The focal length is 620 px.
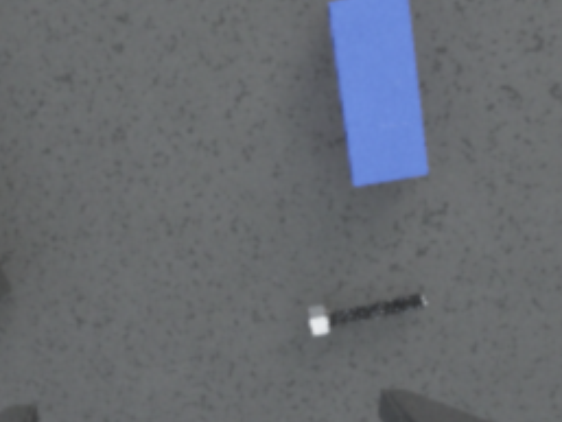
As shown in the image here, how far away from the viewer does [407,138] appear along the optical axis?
0.190 meters

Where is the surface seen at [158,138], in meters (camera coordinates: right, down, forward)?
(-0.042, -0.024, 0.209)

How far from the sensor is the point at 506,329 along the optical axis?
21.4cm

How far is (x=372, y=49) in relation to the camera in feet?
0.614

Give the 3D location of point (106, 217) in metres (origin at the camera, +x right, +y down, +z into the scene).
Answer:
(-0.062, 0.002, 0.214)

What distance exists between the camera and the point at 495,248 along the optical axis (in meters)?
0.210

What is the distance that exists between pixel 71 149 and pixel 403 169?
110 millimetres

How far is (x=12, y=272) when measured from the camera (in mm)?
218

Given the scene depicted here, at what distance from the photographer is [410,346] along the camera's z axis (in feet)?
0.708

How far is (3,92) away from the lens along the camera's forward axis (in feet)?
0.686

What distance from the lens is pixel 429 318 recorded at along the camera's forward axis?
21.4cm

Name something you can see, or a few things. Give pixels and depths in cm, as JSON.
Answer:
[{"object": "bolt", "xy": [366, 311], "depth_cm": 20.7}, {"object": "block", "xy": [377, 86], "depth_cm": 18.9}]
